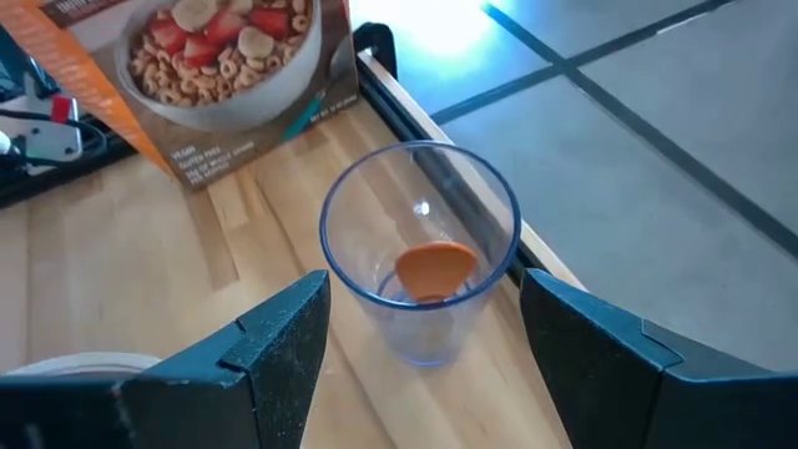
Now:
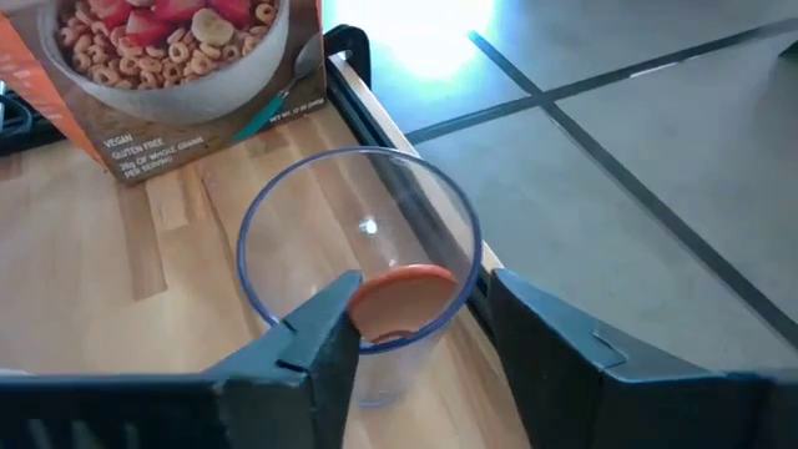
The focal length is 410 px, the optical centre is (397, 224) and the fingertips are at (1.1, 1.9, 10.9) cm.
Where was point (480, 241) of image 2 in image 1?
[519, 220]
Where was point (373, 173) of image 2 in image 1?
[414, 165]
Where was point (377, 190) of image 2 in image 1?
[418, 179]
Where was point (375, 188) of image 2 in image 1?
[416, 178]
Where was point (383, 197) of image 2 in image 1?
[424, 185]
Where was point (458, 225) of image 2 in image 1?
[497, 206]
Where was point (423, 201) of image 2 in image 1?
[462, 186]
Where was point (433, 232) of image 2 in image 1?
[477, 212]
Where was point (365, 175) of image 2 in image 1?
[407, 167]
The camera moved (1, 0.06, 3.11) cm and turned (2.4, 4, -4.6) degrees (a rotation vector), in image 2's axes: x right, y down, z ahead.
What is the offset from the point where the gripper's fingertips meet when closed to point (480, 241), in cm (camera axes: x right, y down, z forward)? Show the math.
Same point in image 1: (519, 220)
Lens distortion: small
Corrected for the turn = (519, 220) rotated by (-2.4, -4, 4.6) degrees = (488, 246)
Disparity in x = 488 - 480 = 8 px, too small to triangulate
Estimated depth ~ 14.8 cm
Right of the camera = (x - centre x) * depth / focal length = (480 - 397) * 14.8 / 410 = 3.0 cm
Down from the camera = (y - centre y) * depth / focal length = (241 - 224) * 14.8 / 410 = 0.6 cm
From the fingertips = (right, down, depth) - fingertips = (3.0, 0.6, 14.8) - (1.1, 1.9, 10.9) = (1.9, -1.3, 3.9) cm
Is that point where the fingertips would close? no
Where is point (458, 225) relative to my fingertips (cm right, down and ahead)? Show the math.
Same point in image 1: (497, 206)
Lens distortion: small, but there's too little parallax to triangulate reliably
Estimated depth ~ 15.6 cm
Right of the camera = (x - centre x) * depth / focal length = (458 - 397) * 15.6 / 410 = 2.3 cm
Down from the camera = (y - centre y) * depth / focal length = (225 - 224) * 15.6 / 410 = 0.0 cm
From the fingertips = (right, down, depth) - fingertips = (2.3, 0.0, 15.6) - (1.1, 1.9, 10.9) = (1.2, -1.9, 4.7) cm
Is that point where the fingertips would close? no
